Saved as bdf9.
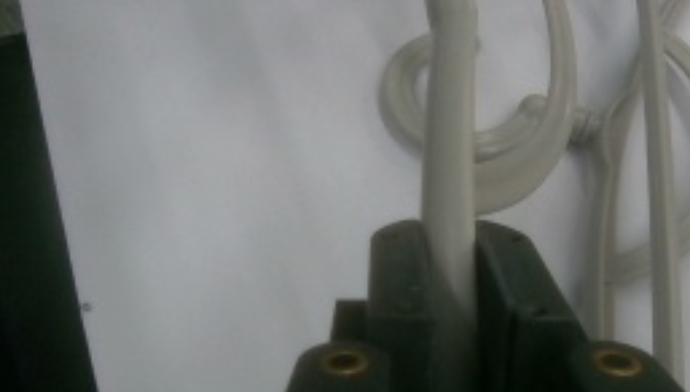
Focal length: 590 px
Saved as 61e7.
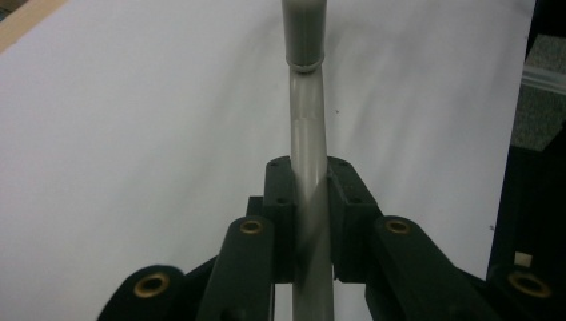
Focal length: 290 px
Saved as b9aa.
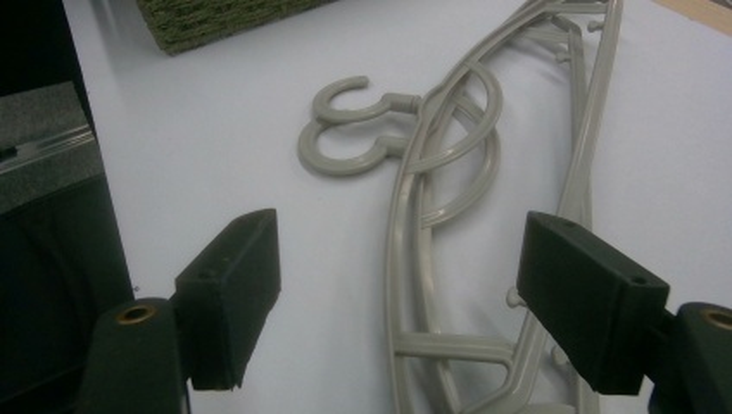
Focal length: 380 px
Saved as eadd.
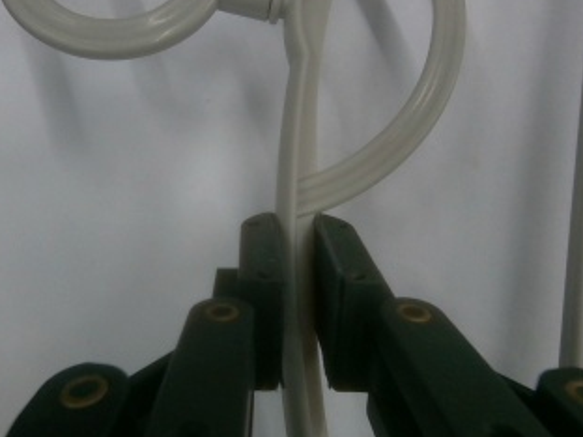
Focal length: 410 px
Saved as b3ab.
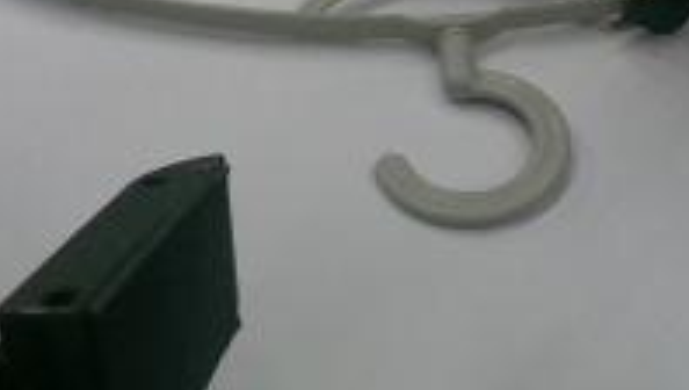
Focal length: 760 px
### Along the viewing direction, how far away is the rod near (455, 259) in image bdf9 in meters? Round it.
0.09 m

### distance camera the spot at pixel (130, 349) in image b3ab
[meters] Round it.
0.08 m

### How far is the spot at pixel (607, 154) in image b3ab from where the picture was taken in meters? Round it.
0.24 m

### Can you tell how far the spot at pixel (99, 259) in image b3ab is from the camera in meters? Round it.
0.08 m

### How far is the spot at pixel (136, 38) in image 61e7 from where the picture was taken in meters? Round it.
0.32 m

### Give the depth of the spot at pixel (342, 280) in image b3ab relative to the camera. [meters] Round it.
0.22 m

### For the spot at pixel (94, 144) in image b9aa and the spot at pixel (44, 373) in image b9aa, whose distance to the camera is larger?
The spot at pixel (94, 144) in image b9aa

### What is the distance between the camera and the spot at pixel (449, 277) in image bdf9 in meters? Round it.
0.09 m

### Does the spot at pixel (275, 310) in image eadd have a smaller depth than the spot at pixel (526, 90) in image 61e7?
Yes

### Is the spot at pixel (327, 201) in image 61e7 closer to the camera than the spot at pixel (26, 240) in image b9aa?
Yes

